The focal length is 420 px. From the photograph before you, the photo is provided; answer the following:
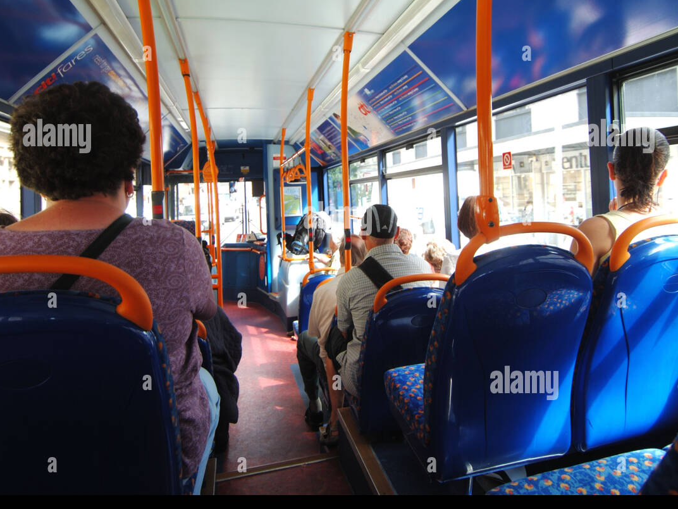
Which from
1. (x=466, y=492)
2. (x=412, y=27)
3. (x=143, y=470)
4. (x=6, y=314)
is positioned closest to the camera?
(x=6, y=314)

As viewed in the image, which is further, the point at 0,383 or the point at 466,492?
the point at 466,492

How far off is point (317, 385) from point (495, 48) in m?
2.74

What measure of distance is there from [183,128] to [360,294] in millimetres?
5618

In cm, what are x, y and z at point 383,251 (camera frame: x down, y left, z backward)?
(-2, -24, -226)

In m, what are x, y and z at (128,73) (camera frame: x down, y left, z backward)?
(-1.58, 1.85, -3.65)

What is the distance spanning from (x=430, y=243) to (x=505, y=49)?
4.99 feet

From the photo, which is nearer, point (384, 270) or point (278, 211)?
point (384, 270)

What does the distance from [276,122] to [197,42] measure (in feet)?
11.2

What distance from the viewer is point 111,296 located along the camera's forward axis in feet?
2.73

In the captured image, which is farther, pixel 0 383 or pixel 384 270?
pixel 384 270

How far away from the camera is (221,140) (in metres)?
8.18

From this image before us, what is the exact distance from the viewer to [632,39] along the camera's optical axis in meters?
2.26

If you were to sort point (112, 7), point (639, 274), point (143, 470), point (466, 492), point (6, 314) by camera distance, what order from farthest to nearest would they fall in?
point (112, 7), point (466, 492), point (639, 274), point (143, 470), point (6, 314)

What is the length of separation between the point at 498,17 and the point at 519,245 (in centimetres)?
205

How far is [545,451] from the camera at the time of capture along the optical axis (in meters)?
1.41

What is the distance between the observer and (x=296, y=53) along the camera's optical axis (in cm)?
382

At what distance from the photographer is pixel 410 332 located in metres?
1.88

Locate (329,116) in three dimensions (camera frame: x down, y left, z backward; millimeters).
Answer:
(-2079, 140, -6326)

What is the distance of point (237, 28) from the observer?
3227 millimetres

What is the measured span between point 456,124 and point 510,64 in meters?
1.12

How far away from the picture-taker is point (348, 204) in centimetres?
292

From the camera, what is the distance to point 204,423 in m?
1.29
